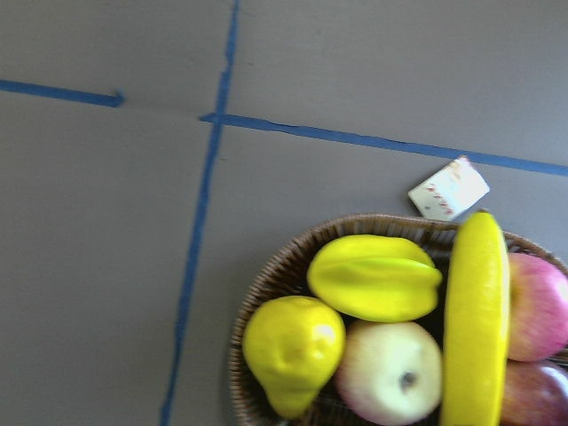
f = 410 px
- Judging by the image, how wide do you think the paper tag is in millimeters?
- 43 millimeters
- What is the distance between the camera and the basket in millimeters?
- 334 millimeters
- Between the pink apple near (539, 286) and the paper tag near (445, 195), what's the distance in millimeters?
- 114 millimeters
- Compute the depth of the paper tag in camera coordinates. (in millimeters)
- 381 millimeters
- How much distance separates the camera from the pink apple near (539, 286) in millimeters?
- 299 millimeters
